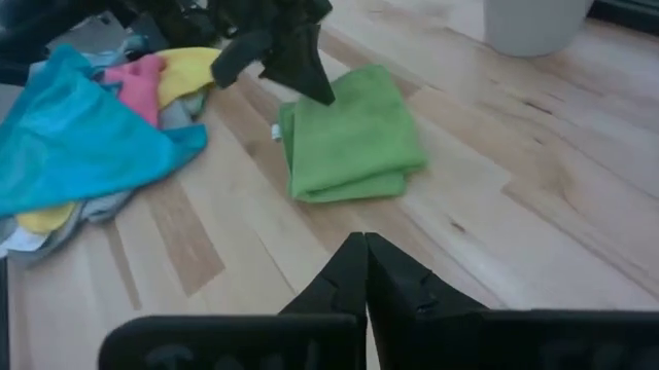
Does the yellow towel seen at (42, 221) lie within pixel columns 0 to width / 2?

yes

Which way does the yellow towel seen at (42, 221) travel if it's shoved outward, away from the photo's middle, right or left?

left

